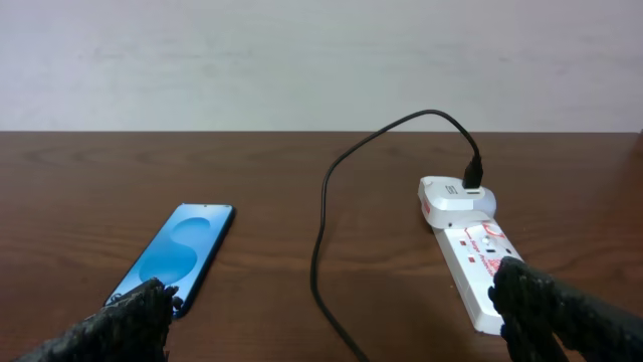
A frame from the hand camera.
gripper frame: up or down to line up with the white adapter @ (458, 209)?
Move the gripper down.

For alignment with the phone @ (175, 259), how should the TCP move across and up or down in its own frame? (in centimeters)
You'd move 14.5 centimeters to the left and 13.8 centimeters down.

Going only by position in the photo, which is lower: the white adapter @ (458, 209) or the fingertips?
In the photo, the fingertips appear lower than the white adapter @ (458, 209).

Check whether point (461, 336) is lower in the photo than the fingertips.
Yes.

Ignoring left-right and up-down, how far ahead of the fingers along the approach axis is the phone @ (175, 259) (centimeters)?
19.1 centimeters forward.

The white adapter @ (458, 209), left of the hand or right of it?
Should be right.

